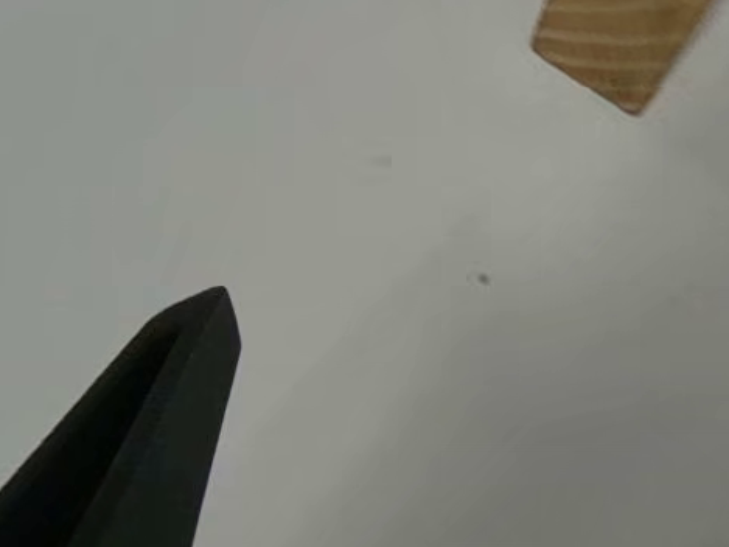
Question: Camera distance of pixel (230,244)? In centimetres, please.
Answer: 21.4 cm.

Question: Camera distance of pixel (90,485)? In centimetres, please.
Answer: 9.7 cm.

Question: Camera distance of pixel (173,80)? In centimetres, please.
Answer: 21.2 cm.

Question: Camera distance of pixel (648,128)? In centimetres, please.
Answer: 18.6 cm.

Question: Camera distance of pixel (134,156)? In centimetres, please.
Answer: 21.7 cm.

